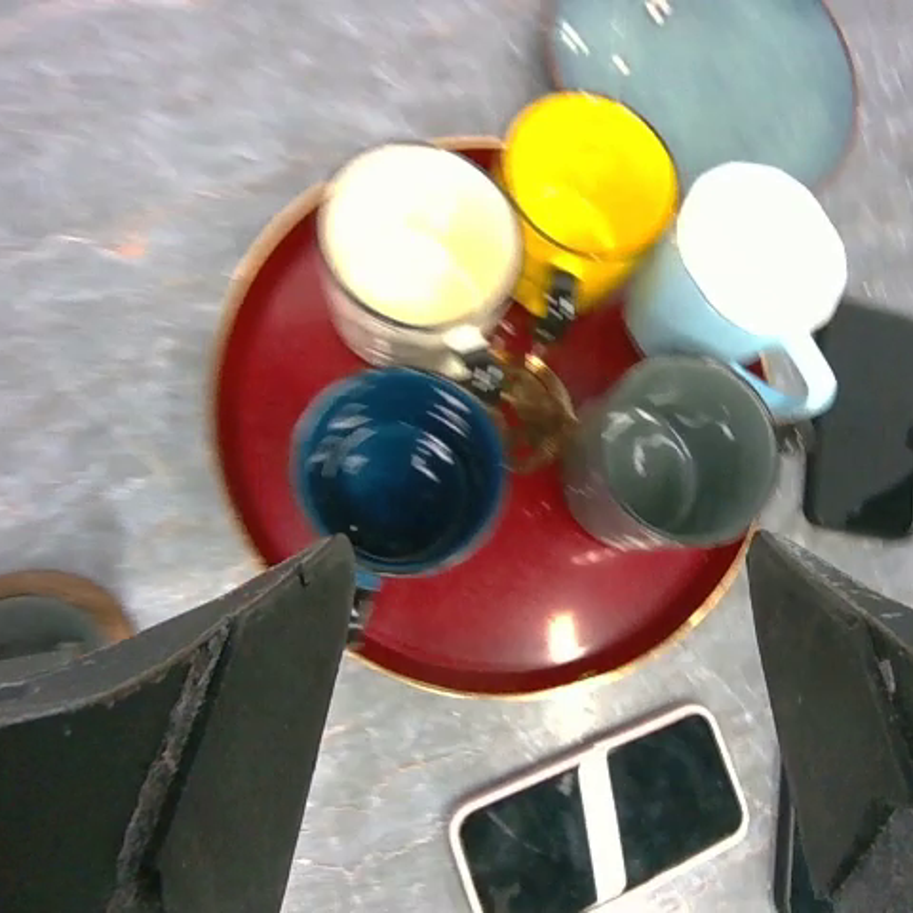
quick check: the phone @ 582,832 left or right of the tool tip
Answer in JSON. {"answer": "right"}
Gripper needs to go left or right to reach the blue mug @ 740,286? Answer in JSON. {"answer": "right"}
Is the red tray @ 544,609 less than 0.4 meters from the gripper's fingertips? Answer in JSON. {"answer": true}
